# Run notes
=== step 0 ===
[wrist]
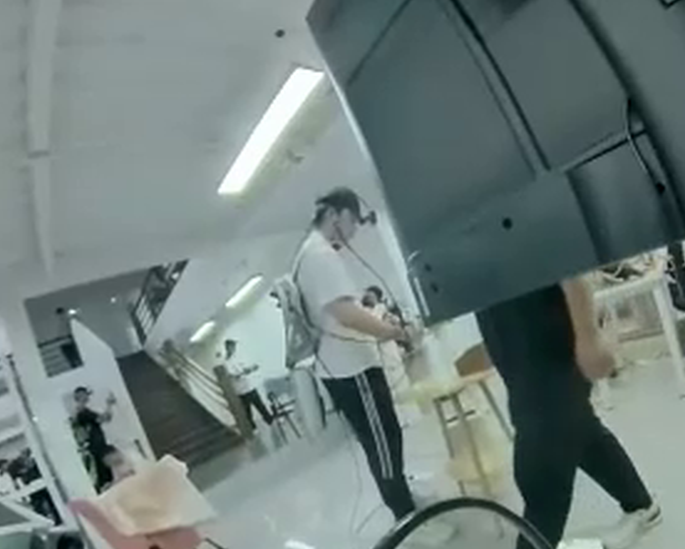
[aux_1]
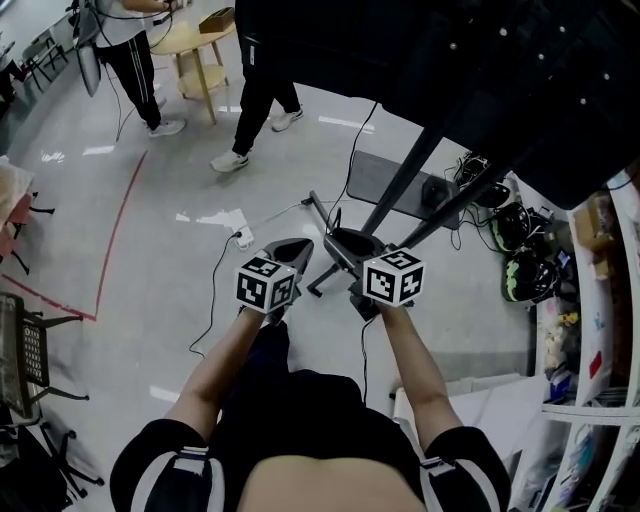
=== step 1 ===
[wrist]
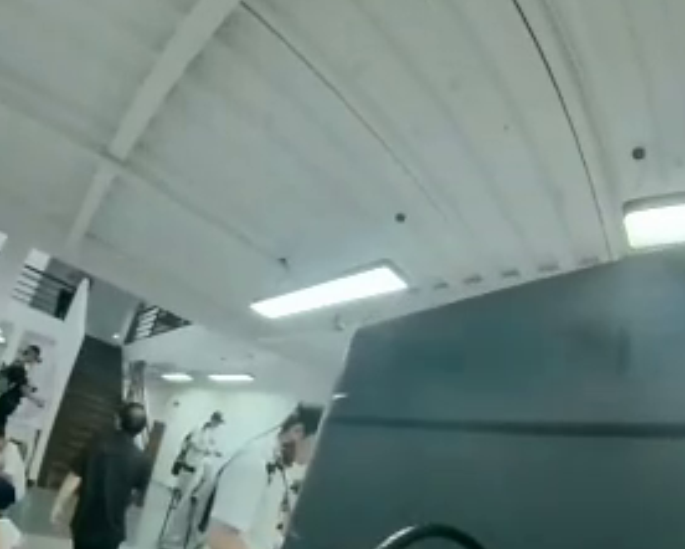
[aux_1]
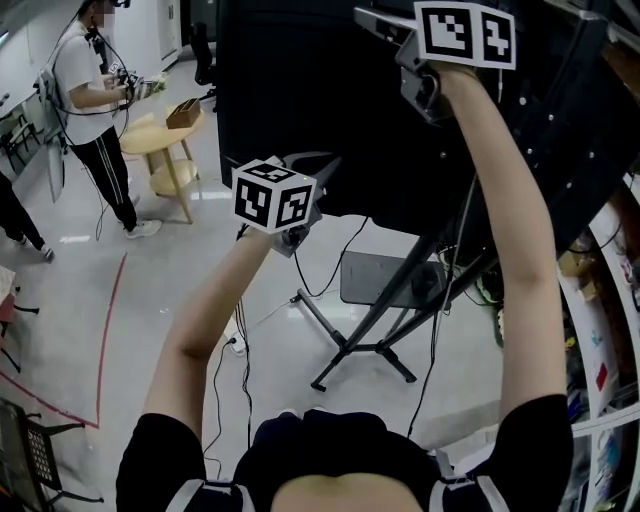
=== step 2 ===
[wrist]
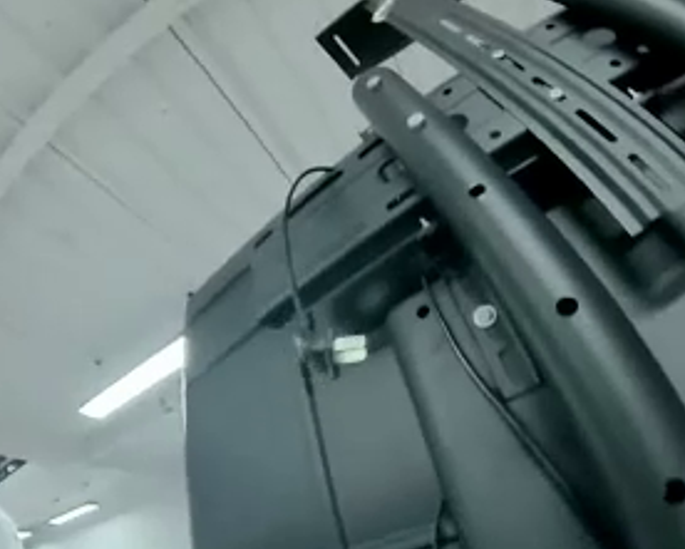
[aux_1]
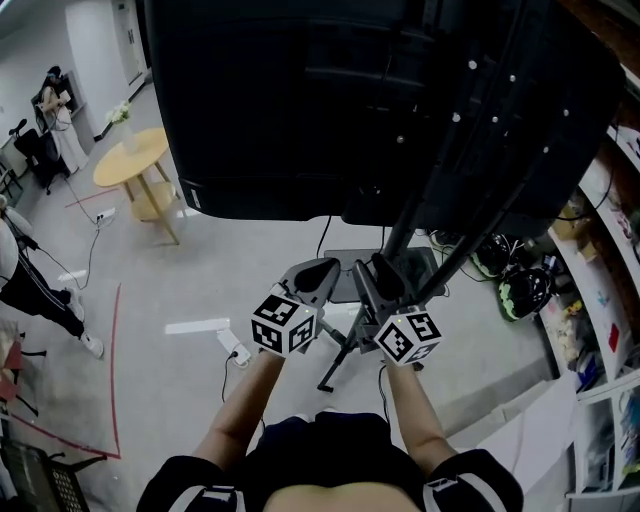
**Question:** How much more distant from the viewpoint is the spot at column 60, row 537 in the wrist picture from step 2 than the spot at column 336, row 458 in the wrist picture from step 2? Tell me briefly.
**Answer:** Something like 3.21m.

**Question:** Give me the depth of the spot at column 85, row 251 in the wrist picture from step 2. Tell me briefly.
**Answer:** I'd estimate 1.93m.

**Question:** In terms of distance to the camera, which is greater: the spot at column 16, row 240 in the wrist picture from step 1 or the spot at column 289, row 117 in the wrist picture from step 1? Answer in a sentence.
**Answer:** I think the spot at column 16, row 240 in the wrist picture from step 1.

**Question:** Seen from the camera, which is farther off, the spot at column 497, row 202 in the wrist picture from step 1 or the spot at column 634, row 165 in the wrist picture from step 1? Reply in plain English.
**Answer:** Looks like the spot at column 497, row 202 in the wrist picture from step 1.

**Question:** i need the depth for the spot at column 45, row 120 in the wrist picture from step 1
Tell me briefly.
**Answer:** 1.88m.

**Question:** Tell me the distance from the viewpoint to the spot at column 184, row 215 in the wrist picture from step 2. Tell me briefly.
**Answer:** Roughly 2.01m from the viewpoint.

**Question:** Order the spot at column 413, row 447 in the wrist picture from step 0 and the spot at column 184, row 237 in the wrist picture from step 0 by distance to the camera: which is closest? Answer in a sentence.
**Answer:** The spot at column 413, row 447 in the wrist picture from step 0 is closer to the camera.

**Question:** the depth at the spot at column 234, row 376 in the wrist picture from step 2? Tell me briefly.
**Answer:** Somewhere near 0.51m.

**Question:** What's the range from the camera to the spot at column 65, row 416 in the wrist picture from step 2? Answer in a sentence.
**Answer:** The camera is 2.82m from the spot at column 65, row 416 in the wrist picture from step 2.

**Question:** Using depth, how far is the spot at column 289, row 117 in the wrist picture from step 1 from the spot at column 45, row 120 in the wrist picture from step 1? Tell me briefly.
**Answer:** 1.46m

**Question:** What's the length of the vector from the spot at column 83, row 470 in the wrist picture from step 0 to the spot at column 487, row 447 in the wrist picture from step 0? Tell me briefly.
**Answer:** The distance is about 3.22m.

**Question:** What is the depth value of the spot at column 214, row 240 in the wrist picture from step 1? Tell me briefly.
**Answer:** Around 2.76m.

